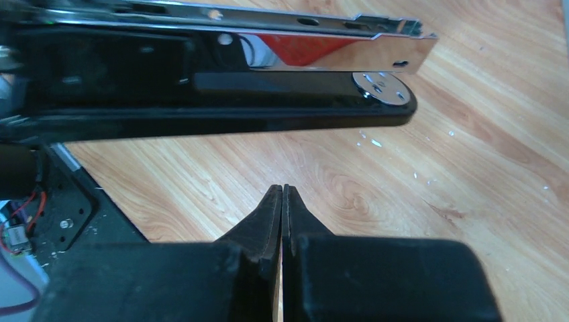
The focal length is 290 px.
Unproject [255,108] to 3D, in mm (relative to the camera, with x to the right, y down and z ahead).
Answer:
(-8, -16, 91)

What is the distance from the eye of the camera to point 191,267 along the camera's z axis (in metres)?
0.032

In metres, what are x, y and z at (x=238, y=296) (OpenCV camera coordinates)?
(-0.006, 0.018, 0.037)

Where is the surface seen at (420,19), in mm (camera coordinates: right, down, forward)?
(107, -108, 221)

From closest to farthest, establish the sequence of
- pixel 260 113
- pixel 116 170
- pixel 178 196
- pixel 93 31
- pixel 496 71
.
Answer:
1. pixel 93 31
2. pixel 260 113
3. pixel 496 71
4. pixel 178 196
5. pixel 116 170

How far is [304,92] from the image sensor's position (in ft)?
0.325

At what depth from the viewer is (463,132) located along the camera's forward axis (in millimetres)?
211

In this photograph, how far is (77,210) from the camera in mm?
304

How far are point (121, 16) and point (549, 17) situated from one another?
26.5cm

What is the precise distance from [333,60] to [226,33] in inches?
1.47

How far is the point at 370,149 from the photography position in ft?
0.754

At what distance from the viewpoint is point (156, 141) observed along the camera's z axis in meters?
0.288

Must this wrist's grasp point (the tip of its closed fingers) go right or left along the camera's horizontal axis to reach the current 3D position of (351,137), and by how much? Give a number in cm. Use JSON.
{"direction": "right", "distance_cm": 6.3}

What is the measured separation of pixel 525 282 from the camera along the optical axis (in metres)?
0.198

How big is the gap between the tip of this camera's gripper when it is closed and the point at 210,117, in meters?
0.071

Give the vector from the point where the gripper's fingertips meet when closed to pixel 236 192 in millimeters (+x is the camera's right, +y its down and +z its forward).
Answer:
(-35, 12, 113)

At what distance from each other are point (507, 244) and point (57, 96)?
264mm

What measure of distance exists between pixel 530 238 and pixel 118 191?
360 millimetres

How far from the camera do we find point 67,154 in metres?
0.322

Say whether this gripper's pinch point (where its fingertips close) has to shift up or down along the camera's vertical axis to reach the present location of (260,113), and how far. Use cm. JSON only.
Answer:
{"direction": "up", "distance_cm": 3.3}

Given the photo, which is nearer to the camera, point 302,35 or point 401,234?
point 302,35

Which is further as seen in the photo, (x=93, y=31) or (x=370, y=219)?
(x=370, y=219)

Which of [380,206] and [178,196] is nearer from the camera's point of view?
[380,206]

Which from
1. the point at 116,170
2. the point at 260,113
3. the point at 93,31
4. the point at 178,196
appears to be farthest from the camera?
the point at 116,170

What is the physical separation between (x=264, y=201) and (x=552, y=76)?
221 millimetres

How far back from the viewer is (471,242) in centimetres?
20.8
